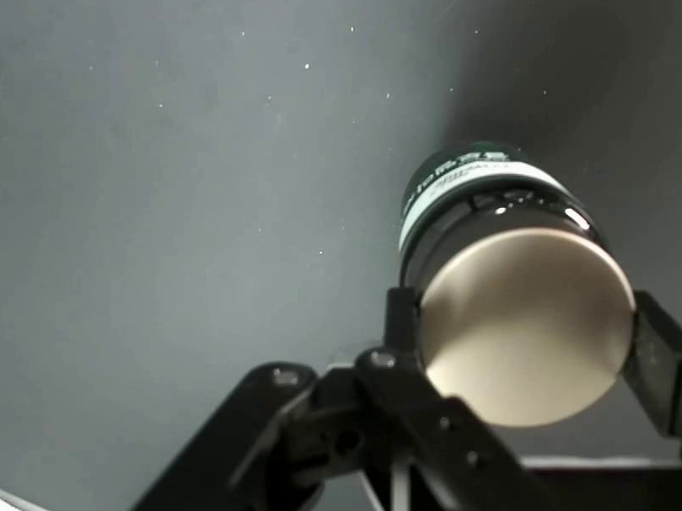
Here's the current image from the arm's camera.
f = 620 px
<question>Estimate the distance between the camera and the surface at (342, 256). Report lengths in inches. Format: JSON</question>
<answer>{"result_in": 14.4}</answer>
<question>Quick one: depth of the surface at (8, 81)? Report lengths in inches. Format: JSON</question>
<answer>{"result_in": 13.9}</answer>
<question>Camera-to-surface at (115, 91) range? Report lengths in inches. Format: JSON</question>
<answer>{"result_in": 13.7}</answer>
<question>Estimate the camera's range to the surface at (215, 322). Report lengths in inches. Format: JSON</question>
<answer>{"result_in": 15.2}</answer>
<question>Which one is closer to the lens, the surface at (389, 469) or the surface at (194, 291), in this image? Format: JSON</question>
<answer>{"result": "surface at (389, 469)"}</answer>
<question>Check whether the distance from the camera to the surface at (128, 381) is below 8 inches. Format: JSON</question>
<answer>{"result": false}</answer>
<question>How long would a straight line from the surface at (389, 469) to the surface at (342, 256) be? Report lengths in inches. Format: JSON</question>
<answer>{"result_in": 10.2}</answer>
